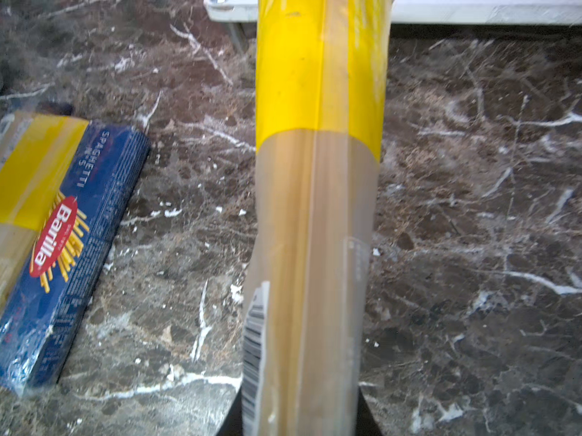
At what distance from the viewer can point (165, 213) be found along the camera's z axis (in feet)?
0.952

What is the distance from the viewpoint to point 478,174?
0.249 m

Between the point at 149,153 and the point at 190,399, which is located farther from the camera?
the point at 149,153

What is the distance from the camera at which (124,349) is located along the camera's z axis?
0.249 metres

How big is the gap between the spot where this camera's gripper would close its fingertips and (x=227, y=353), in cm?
16.7

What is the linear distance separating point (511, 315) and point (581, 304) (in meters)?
0.057

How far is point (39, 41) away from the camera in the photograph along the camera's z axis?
1.434 ft

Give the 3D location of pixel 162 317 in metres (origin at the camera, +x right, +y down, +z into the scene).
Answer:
(-0.132, 0.096, 0.253)

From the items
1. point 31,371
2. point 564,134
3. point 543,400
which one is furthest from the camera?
point 564,134

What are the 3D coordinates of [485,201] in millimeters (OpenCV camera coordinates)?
(194, -15, 239)

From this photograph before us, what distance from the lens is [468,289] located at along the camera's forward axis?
8.56 inches

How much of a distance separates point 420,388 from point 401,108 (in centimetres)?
27.1

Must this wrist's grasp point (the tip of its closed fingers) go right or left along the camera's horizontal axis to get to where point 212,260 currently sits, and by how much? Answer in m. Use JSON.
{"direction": "left", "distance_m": 0.085}

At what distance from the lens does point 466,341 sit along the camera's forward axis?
205 mm

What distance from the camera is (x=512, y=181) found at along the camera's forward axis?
241 mm

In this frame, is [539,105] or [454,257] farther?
[539,105]

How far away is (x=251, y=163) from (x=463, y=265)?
243 mm

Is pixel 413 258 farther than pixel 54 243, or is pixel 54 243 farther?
pixel 54 243

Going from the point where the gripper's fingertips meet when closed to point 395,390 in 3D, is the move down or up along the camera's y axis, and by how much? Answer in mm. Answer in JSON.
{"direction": "down", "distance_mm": 85}

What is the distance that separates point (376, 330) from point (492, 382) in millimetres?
97

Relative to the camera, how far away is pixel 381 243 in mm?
243

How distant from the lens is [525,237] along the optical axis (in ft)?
0.733

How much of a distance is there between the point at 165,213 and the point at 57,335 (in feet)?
0.483

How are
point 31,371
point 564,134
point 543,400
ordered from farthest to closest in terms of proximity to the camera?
1. point 564,134
2. point 31,371
3. point 543,400

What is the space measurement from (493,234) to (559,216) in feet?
0.203

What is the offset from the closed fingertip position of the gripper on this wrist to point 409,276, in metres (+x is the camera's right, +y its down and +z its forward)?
(0.112, -0.001, 0.136)

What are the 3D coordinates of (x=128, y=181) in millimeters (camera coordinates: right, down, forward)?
(-192, -39, 295)
